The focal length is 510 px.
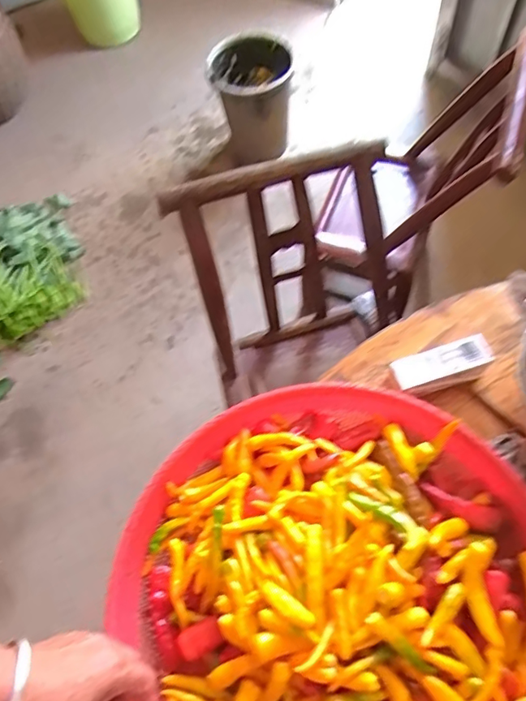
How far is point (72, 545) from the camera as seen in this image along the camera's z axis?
123.4cm

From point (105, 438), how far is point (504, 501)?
1.035 m

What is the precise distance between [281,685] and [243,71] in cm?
168.4

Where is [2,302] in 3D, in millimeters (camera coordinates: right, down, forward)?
(-750, -139, 1478)

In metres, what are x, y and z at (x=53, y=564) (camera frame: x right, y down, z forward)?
(-0.496, 0.506, 1.214)

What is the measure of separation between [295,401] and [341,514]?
0.152 m

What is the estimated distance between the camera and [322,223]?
1252mm

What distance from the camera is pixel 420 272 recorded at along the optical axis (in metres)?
1.718

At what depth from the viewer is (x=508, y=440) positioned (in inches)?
24.08

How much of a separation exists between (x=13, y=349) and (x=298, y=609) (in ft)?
4.132

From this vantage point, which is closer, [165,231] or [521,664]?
[521,664]

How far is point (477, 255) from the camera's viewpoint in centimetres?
174.0

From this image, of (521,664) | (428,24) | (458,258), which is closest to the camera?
(521,664)

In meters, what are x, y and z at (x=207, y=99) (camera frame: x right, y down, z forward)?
(-0.210, -0.949, 1.939)

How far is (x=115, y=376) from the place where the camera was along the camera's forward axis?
1.433 meters

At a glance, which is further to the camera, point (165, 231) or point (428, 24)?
point (428, 24)

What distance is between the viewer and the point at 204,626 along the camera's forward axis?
1.783ft

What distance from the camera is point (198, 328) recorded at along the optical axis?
147.6cm

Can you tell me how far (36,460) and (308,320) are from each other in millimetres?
799

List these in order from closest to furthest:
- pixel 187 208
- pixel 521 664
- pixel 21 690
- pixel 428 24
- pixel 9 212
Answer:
1. pixel 21 690
2. pixel 521 664
3. pixel 187 208
4. pixel 9 212
5. pixel 428 24

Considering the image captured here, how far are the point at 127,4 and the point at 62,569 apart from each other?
2108 millimetres

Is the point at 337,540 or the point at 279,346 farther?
the point at 279,346

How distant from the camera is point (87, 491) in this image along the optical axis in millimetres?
1294
